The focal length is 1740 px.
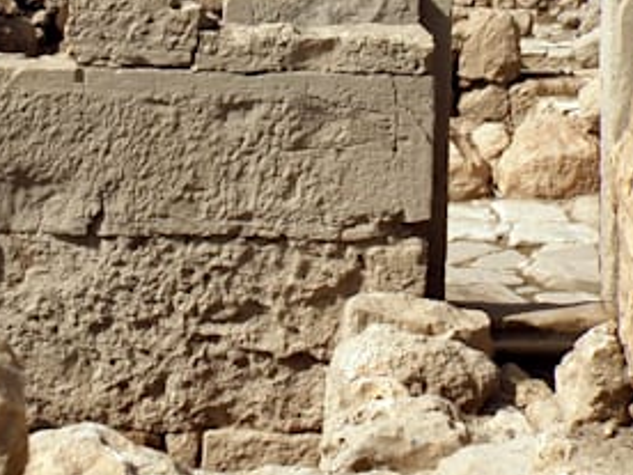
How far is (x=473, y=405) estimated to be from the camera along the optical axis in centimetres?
469

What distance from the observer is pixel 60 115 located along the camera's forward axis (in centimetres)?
531

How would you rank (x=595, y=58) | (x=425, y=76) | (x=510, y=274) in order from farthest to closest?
(x=595, y=58)
(x=510, y=274)
(x=425, y=76)

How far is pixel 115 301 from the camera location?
5419 millimetres

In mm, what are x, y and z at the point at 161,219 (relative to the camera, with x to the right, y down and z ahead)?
(-473, -57, 5327)

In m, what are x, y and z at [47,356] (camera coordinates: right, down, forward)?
(-0.84, 0.37, 5.48)

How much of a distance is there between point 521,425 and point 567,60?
21.4ft

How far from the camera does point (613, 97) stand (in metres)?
5.31

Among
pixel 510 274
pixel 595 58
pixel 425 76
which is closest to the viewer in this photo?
pixel 425 76

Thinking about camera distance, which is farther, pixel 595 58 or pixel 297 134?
pixel 595 58

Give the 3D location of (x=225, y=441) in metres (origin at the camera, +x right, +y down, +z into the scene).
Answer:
(-0.28, 0.64, 5.46)

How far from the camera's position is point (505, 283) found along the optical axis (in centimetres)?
668

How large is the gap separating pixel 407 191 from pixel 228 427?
948 mm

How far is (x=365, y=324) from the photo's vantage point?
5129mm

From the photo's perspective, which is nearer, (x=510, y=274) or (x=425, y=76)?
(x=425, y=76)

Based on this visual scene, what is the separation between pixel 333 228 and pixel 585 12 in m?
7.99

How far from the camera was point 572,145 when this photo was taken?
8579 mm

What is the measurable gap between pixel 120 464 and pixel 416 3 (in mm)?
3396

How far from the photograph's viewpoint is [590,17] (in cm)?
1287

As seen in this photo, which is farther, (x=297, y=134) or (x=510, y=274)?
(x=510, y=274)

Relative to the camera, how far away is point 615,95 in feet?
17.4

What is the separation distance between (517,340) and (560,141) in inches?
128

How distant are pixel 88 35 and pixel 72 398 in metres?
1.14
